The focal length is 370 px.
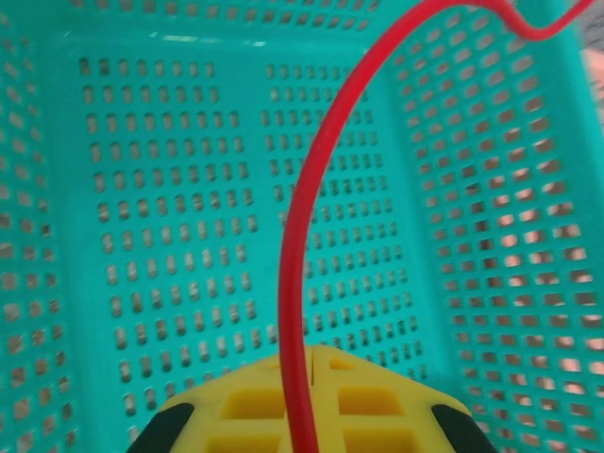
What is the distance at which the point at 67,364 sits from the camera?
149mm

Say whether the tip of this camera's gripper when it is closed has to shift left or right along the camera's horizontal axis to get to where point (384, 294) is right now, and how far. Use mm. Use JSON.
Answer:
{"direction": "right", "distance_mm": 46}

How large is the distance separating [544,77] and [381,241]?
0.388ft

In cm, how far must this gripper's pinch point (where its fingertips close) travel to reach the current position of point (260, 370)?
2.1

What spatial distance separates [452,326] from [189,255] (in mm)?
161

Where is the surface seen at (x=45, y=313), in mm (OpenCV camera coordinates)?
(-99, 33, 140)

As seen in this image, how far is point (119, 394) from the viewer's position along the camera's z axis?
16.6 cm

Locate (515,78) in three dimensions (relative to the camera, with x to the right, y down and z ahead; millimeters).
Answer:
(104, -74, 183)

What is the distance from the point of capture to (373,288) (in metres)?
0.224

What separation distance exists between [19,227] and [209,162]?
9.2cm

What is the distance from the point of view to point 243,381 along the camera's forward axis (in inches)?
2.82

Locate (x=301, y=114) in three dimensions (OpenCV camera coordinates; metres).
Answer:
(-0.003, -0.068, 0.225)

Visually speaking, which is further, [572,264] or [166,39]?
[166,39]

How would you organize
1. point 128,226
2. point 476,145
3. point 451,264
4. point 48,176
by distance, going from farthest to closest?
point 451,264 → point 476,145 → point 128,226 → point 48,176

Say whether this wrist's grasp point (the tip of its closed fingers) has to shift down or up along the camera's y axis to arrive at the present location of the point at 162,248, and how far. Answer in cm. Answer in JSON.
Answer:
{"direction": "up", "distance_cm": 2.4}

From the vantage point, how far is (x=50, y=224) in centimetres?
15.5

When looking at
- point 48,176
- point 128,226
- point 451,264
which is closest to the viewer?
point 48,176

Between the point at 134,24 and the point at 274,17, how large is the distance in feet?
0.246

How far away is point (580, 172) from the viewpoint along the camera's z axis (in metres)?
0.165

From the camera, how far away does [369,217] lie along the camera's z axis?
0.759 feet

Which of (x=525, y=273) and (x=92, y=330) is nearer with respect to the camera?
(x=92, y=330)

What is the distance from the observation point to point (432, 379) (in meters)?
0.228

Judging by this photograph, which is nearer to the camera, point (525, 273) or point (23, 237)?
point (23, 237)

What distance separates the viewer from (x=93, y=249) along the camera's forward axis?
0.564ft

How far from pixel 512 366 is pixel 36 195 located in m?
0.242

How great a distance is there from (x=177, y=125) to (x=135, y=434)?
0.500ft

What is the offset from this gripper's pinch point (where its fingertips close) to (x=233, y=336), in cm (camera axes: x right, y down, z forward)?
(-3.9, 2.1, 9.7)
